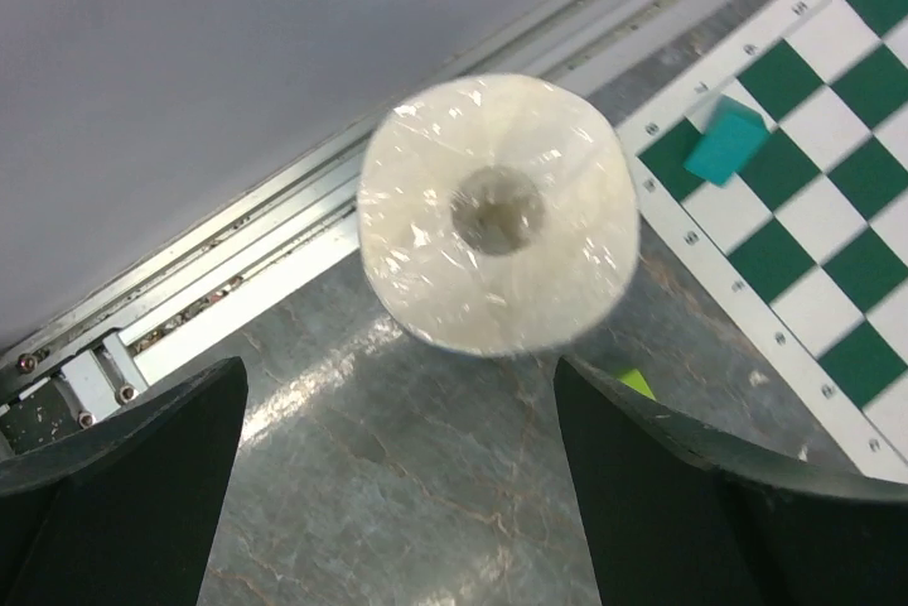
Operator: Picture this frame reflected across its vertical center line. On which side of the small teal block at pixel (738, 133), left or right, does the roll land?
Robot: right
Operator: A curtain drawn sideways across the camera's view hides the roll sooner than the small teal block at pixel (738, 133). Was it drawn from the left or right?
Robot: left
